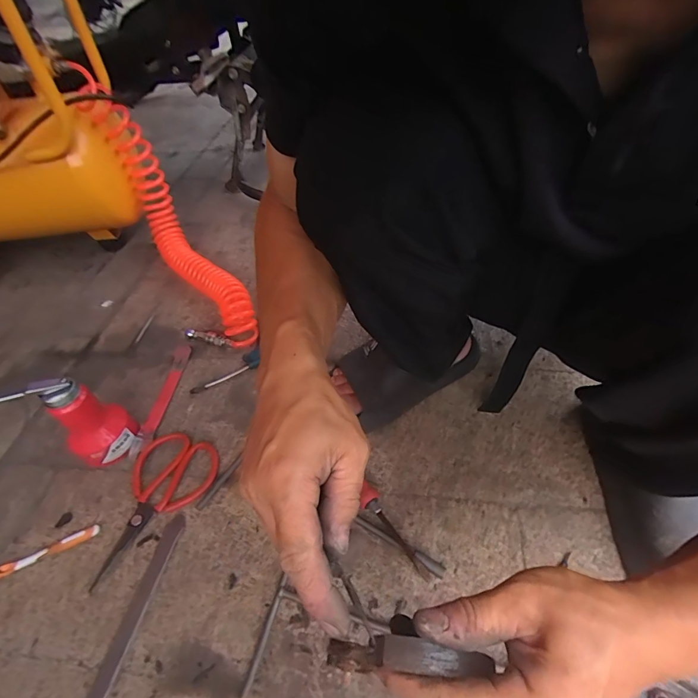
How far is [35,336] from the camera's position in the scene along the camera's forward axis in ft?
2.259

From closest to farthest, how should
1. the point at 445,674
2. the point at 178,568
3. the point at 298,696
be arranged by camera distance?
the point at 445,674
the point at 298,696
the point at 178,568

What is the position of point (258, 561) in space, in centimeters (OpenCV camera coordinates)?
(-10.0, 23.6, 45.0)

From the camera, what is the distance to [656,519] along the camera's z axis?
15.83 inches

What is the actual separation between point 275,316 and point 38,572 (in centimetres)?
42.9

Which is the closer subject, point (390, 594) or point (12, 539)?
point (390, 594)

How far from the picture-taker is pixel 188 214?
37.24 inches

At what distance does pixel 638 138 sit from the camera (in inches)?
7.01

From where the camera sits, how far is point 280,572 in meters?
0.442

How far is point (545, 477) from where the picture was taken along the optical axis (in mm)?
491

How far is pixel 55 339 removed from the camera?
680mm

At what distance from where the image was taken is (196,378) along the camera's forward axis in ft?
2.050

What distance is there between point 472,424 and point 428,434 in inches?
2.48

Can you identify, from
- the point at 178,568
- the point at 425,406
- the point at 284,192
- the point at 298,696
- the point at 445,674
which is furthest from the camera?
the point at 425,406

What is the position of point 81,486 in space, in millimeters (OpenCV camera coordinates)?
(-345, 177, 522)

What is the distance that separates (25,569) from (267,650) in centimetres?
29.1

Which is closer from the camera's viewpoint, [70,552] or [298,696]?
[298,696]

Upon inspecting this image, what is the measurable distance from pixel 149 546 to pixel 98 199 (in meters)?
0.636

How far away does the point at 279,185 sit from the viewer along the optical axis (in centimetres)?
33.0

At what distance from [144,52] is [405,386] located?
91.2cm

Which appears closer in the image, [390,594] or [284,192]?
[284,192]

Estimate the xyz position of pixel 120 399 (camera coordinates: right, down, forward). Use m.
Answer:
(-0.338, 0.074, 0.601)

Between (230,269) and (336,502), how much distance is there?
26.80 inches
